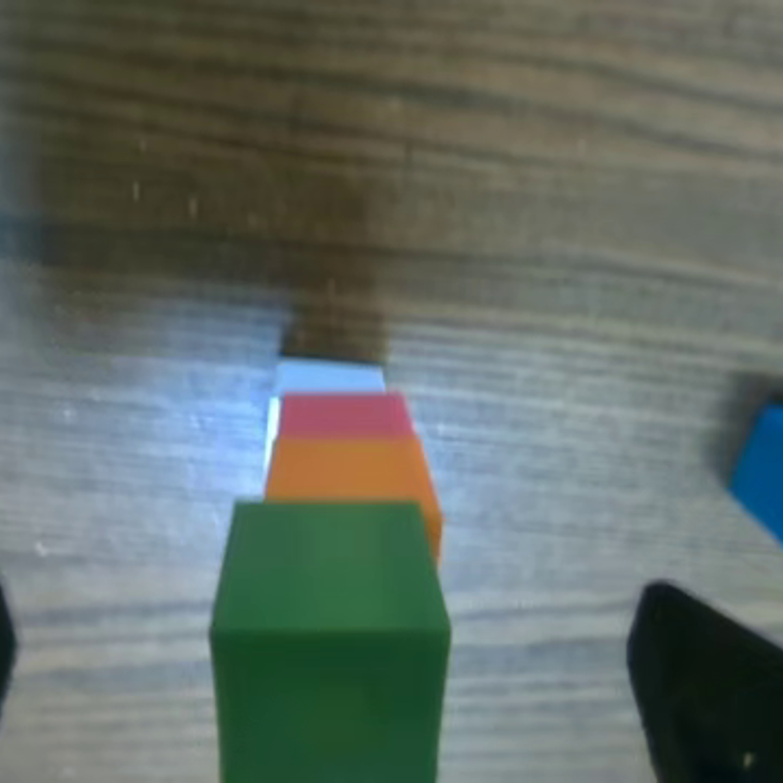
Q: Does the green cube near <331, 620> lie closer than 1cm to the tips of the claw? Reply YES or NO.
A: NO
